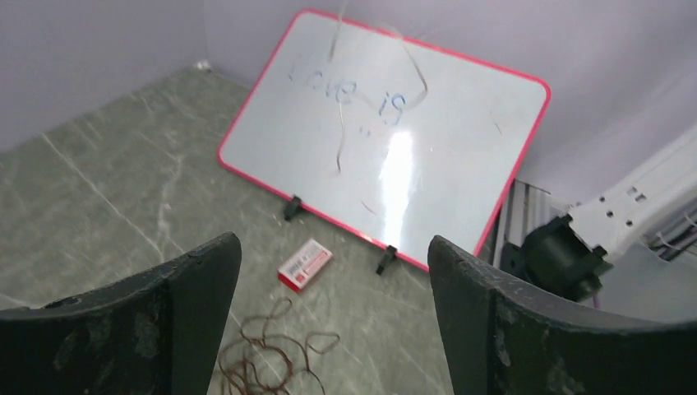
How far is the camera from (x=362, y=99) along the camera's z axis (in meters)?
0.529

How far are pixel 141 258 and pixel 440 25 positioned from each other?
56.7 centimetres

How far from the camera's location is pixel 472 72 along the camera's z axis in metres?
0.497

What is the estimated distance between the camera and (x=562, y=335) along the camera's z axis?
57 mm

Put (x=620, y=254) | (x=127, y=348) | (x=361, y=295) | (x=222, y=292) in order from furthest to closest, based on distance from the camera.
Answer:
(x=361, y=295) → (x=620, y=254) → (x=222, y=292) → (x=127, y=348)

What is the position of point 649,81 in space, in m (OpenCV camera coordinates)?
(0.451, -0.177, 0.523)

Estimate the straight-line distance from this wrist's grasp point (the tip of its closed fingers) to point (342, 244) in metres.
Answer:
0.363

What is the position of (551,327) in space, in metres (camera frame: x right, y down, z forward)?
(0.035, 0.022, 0.060)

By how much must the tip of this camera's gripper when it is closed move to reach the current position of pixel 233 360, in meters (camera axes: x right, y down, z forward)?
(-0.115, 0.153, 0.223)

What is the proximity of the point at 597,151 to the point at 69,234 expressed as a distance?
2.666 ft

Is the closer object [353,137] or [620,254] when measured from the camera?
[620,254]

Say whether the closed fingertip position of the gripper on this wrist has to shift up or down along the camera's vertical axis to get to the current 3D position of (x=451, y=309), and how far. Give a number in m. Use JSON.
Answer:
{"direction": "down", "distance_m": 0.019}

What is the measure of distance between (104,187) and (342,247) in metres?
0.348

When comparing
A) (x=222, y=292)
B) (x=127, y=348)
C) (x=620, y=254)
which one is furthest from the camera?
(x=620, y=254)

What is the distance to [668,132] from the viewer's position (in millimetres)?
554

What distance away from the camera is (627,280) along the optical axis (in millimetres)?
571

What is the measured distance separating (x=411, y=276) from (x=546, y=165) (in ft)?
1.231

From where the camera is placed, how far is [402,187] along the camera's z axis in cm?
48.6

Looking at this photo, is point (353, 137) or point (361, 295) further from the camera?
point (353, 137)

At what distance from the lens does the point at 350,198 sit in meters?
0.499

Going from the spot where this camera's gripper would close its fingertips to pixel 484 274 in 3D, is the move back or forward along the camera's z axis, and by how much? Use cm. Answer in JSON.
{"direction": "back", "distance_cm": 5.0}

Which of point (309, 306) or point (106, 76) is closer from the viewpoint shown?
point (309, 306)

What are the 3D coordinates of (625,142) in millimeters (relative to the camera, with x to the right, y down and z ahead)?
(466, -95, 587)

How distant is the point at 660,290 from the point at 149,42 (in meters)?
0.985

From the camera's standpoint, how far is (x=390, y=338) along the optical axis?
0.424 m

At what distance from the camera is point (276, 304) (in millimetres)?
426

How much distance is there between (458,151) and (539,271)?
7.08 inches
